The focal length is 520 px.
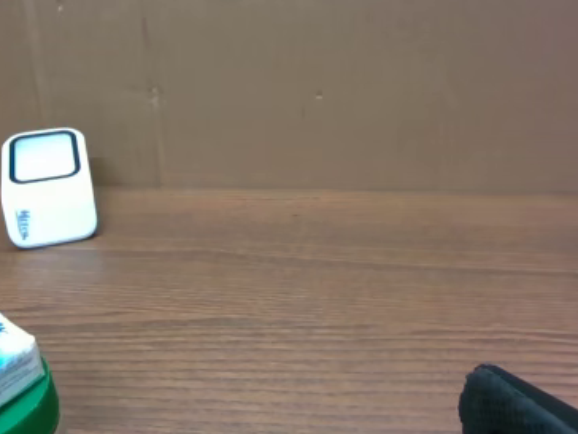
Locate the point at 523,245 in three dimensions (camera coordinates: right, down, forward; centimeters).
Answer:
(22.1, 2.7, 52.8)

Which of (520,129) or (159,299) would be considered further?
(520,129)

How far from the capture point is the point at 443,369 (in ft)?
1.22

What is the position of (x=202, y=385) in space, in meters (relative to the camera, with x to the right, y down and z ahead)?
(-0.059, 0.114, 0.348)

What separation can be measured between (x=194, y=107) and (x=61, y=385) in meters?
0.36

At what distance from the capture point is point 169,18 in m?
0.56

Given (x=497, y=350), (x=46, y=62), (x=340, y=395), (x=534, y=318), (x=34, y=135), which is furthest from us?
(x=46, y=62)

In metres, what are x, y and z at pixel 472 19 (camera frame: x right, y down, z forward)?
(0.185, -0.202, 0.550)

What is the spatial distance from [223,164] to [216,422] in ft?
1.21

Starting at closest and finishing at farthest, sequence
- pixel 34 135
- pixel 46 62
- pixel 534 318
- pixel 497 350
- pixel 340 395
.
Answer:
pixel 340 395, pixel 497 350, pixel 534 318, pixel 34 135, pixel 46 62

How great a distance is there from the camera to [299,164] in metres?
0.63

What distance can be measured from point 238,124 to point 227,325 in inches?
11.11

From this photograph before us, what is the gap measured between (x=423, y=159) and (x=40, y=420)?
504 millimetres

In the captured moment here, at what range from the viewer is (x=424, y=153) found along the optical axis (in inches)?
24.26

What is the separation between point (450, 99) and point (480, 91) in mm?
31

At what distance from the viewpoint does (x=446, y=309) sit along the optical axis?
43.5 cm

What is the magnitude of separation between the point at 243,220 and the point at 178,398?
0.843 feet

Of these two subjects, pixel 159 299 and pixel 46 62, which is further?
pixel 46 62

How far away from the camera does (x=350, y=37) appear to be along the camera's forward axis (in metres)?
0.56

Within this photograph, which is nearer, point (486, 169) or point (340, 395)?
point (340, 395)

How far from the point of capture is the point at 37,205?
0.48 metres

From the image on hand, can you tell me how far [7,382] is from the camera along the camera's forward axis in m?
0.21

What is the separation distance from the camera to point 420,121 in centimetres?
60.0
